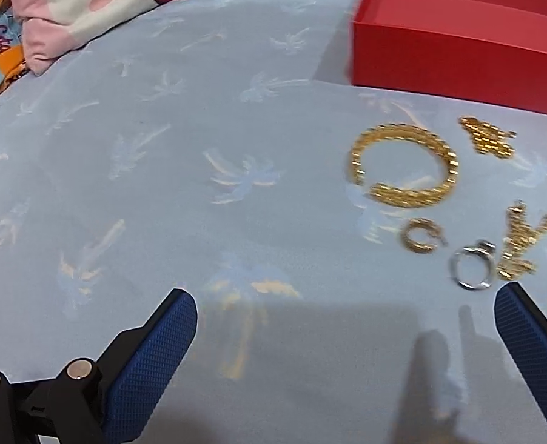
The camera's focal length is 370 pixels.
Measured from the camera, the point at x=163, y=431 is 12.3 cm away.
The camera sees the point at x=459, y=180 at a depth of 17.9 cm.
Depth-wise, of the point at x=375, y=189 and the point at x=436, y=403, the nearer is the point at x=436, y=403.
From the lens, the point at x=281, y=385 is about 13.0 cm away.
A straight line from the point at x=163, y=431 to the point at x=492, y=361 would be 12.8 cm long.
Going straight from the point at x=459, y=180 to the point at x=375, y=189 covers 4.7 cm.
The point at x=492, y=361 is at a depth of 11.9 cm.
